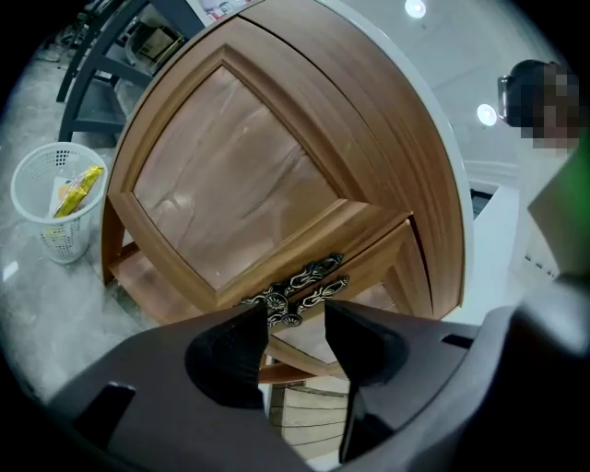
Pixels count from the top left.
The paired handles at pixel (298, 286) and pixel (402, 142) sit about 16 centimetres from each other.
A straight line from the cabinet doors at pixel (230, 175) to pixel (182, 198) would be 6 centimetres long.
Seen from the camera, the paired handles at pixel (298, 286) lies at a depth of 14 centimetres.
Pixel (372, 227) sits 12 centimetres from the camera.
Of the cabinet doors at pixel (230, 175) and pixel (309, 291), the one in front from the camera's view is the cabinet doors at pixel (230, 175).
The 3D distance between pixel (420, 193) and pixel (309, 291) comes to 15 centimetres.
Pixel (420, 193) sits 10 centimetres from the camera.
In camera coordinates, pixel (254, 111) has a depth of 9 centimetres.
